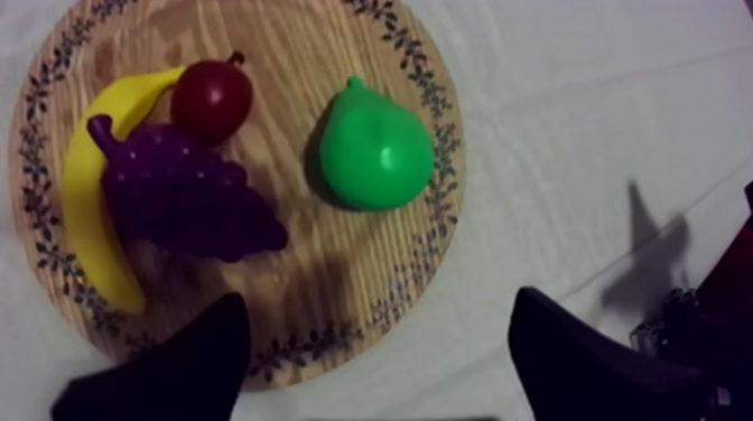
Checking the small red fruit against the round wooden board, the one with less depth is the small red fruit.
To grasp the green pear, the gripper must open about 7.0 cm.
